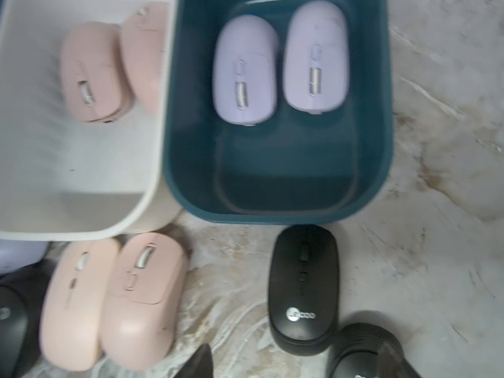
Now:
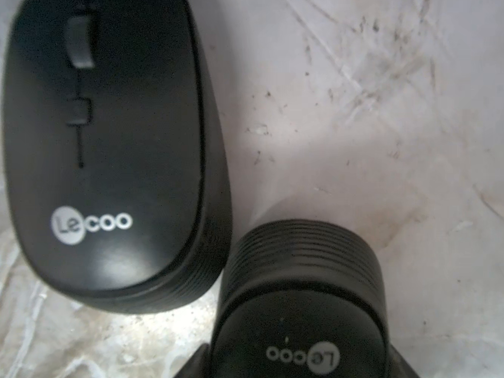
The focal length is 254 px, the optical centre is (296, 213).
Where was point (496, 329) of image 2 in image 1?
out of view
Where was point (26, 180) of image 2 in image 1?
[279, 296]
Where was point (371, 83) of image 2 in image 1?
[400, 268]
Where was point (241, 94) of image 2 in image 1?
[345, 266]
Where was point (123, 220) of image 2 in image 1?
[312, 315]
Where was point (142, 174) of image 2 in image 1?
[318, 299]
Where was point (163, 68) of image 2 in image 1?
[327, 263]
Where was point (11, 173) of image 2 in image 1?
[273, 292]
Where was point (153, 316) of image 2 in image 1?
[292, 360]
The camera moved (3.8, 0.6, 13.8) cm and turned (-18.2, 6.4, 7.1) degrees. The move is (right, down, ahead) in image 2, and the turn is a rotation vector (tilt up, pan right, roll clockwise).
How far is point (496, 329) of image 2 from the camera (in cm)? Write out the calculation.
In image 1: out of view, so can't triangulate
Depth by eye ≈ 10.4 cm
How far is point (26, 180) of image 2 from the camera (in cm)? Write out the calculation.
In image 1: (279, 296)
Lens distortion: small, but non-square pixels can throw off triangulation
Depth by eye ≈ 6.6 cm
